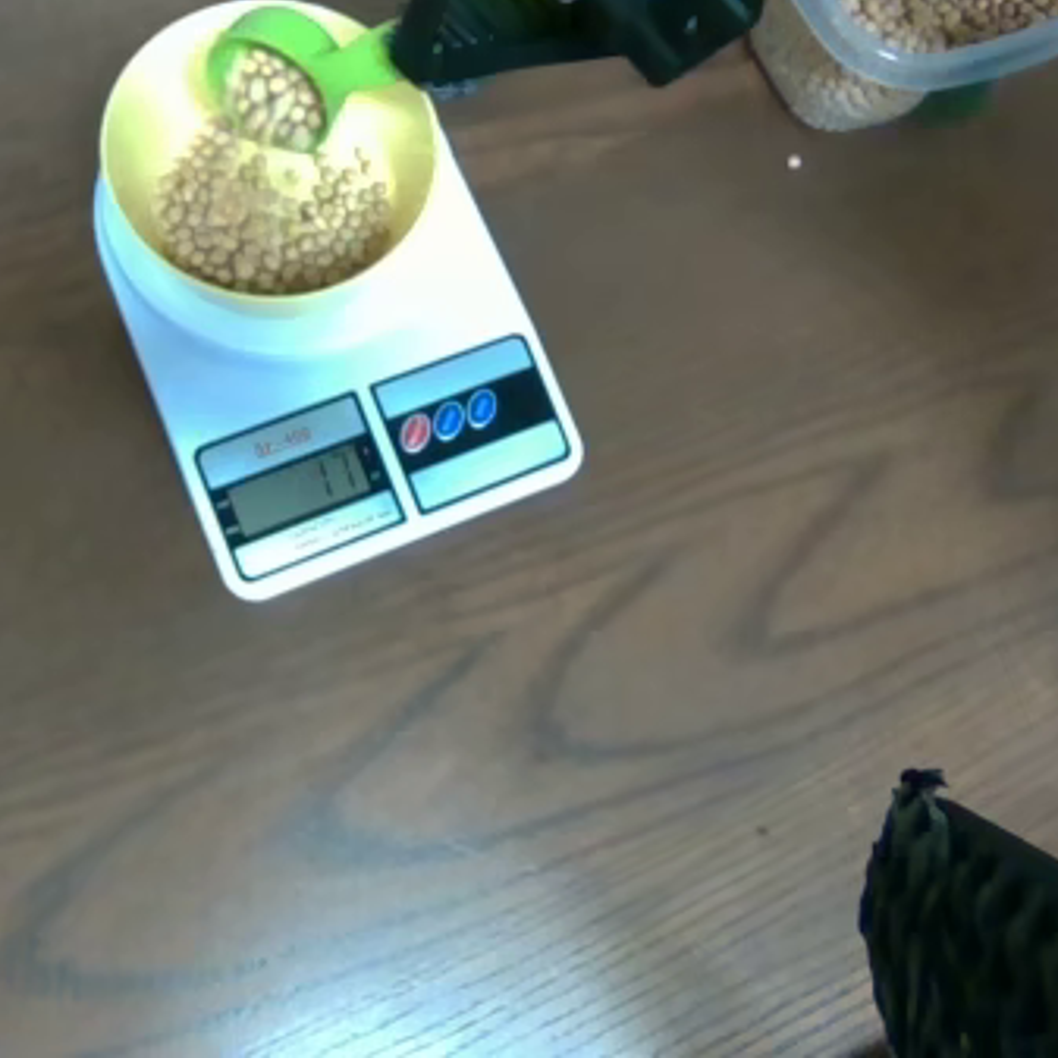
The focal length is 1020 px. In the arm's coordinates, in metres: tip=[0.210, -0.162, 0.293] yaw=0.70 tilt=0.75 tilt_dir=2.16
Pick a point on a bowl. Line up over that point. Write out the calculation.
Bowl: pixel (145, 161)
Going straight down, the gripper lands at: (312, 812)
Error right in the picture ≈ -0.071 m
Error up in the picture ≈ 0.229 m
Picture right, in the arm's axes = (cos(yaw), sin(yaw)) = (cos(0.70), sin(0.70)) = (0.765, 0.644)
Picture up, in the arm's axes = (-sin(yaw), cos(yaw)) = (-0.644, 0.765)
Move = error right × picture right + error up × picture up = -0.071 × (0.765, 0.644) + 0.229 × (-0.644, 0.765) = (-0.202, 0.129) m
Target = tip + move = (0.210, -0.162) + (-0.202, 0.129) = (0.008, -0.033) m
Distance to move = √((-0.202)² + 0.129²) = 0.240 m
Already lined up (within 0.02 m)? 0.240 ≥ 0.02, so no
